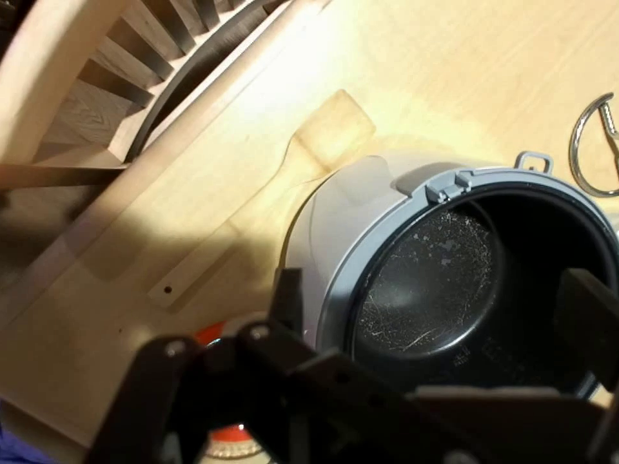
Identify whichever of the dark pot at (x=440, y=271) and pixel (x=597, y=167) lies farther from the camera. pixel (x=597, y=167)
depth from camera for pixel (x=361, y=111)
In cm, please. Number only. 51.4
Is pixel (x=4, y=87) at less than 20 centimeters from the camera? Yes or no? No.
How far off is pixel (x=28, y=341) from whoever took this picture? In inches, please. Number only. 20.0
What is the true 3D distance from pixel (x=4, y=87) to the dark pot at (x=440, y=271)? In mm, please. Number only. 418
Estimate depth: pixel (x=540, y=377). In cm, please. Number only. 44.0
